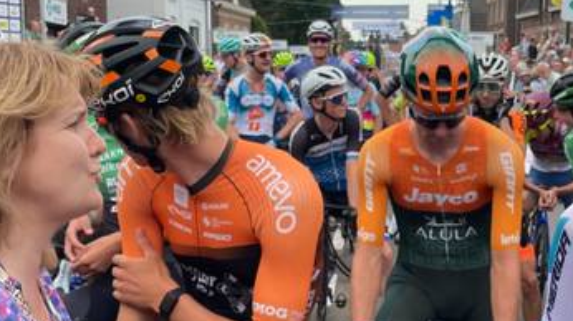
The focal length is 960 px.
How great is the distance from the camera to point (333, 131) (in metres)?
8.87

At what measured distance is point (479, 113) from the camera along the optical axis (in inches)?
331

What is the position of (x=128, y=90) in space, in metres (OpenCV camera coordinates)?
(-0.45, -0.20, 2.85)

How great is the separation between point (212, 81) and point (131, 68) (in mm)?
14086

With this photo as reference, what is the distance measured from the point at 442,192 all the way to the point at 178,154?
1.67 m

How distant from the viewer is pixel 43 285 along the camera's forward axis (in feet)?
6.74

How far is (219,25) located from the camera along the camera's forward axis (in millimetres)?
64584

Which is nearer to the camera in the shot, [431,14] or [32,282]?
[32,282]

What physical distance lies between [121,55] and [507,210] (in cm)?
190

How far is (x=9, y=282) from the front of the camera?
5.74 ft

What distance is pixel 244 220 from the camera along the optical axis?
2974mm

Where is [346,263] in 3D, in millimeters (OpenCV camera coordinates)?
(645, 1101, 10119)

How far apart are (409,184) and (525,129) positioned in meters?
4.67

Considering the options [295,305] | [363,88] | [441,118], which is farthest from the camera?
[363,88]

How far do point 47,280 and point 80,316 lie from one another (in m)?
2.49

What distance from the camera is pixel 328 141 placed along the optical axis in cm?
890

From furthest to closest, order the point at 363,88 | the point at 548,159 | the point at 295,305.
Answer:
the point at 363,88 → the point at 548,159 → the point at 295,305

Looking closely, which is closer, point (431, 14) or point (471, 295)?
point (471, 295)

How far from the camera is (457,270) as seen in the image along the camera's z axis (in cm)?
437

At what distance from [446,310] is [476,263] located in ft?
0.84

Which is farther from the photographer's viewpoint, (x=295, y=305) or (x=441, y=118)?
(x=441, y=118)

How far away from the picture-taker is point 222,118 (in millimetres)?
4907

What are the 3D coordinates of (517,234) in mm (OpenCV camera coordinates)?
(978, 311, 3964)
